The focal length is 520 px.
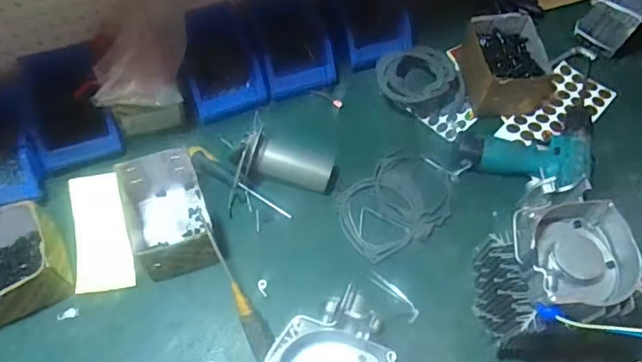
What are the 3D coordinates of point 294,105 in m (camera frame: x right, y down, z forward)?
(-0.044, -0.125, 0.864)

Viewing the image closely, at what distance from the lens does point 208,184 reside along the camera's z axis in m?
0.780

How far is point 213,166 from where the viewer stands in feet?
2.585

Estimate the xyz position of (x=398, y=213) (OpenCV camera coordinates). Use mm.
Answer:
(113, 48, 771)

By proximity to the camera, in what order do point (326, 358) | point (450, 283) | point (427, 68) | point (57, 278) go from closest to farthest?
point (326, 358), point (57, 278), point (450, 283), point (427, 68)

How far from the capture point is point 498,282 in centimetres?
61.6

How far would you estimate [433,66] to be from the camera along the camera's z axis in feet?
2.700

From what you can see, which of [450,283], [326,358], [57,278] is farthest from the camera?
[450,283]

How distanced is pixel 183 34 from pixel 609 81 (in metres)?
0.712

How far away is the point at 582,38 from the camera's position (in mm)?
925

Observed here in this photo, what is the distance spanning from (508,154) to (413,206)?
0.582ft

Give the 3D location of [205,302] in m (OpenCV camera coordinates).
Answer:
(-0.158, 0.166, 0.711)

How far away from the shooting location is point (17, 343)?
67.3cm

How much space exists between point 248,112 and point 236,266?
0.264 m

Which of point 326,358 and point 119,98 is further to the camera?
point 119,98

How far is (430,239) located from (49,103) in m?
0.584

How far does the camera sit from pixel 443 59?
829 mm

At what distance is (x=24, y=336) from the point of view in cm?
67.7

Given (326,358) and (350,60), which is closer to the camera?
(326,358)

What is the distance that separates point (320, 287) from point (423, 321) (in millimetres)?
145

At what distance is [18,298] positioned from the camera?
2.100 ft

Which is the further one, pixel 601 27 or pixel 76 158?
pixel 601 27

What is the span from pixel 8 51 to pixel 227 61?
1.058ft
